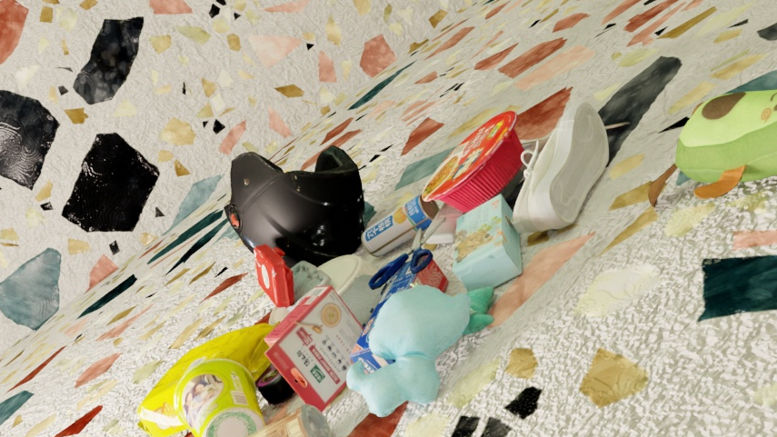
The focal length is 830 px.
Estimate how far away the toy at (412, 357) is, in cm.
94.4
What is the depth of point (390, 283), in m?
1.042
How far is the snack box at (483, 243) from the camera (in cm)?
111.3
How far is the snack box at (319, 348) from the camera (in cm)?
106.2
